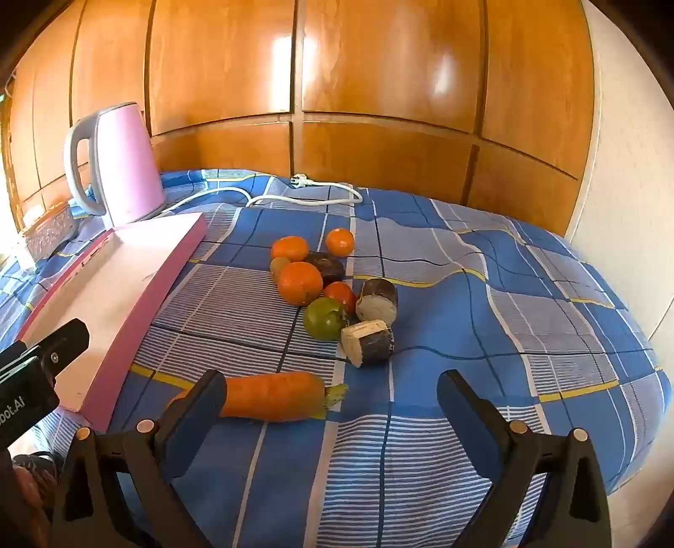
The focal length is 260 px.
If air were blown at the blue checked cloth near (497, 301) from the photo's middle outward, which way would the blue checked cloth near (497, 301) be pushed, right or left? Answer in JSON.

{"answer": "right"}

Sweeping your gaze up the frame from its lower edge, which would you notice first, the carrot or the small red tomato near (340, 291)? Answer in JSON.

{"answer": "the carrot"}

